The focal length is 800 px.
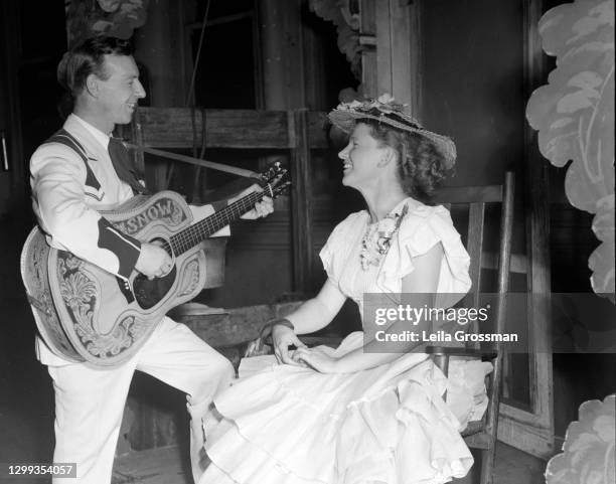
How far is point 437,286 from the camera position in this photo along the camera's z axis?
2764mm

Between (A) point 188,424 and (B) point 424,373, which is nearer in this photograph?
(B) point 424,373

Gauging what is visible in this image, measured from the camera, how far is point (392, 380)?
2.60 m

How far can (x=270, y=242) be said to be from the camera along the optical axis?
6.54 metres

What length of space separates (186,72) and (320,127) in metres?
2.51

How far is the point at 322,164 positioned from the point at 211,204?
107 inches

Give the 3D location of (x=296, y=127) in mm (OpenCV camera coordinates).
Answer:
(-69, -681, 4738)

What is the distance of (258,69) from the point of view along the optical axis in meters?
6.41

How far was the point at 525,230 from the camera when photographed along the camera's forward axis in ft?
12.3

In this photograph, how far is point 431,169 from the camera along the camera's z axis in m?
2.96

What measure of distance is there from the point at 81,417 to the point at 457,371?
4.71 ft

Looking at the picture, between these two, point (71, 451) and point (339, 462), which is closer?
point (339, 462)

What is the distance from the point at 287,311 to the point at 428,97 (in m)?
1.38

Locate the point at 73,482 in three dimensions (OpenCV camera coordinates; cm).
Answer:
(-90, 92, 306)

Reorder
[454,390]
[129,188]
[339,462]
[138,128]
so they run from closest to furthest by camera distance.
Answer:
[339,462] → [454,390] → [129,188] → [138,128]

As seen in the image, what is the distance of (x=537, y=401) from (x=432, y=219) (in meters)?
1.42

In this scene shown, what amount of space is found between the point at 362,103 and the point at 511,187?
63 cm

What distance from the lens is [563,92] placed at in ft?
7.00

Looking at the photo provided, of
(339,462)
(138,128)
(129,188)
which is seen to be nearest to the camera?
(339,462)

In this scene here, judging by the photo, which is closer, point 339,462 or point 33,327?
point 339,462

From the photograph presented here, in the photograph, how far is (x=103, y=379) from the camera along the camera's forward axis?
3.10 meters

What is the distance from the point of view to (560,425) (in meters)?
3.75

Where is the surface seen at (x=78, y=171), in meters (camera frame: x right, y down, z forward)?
(-0.87, -0.27, 3.03)
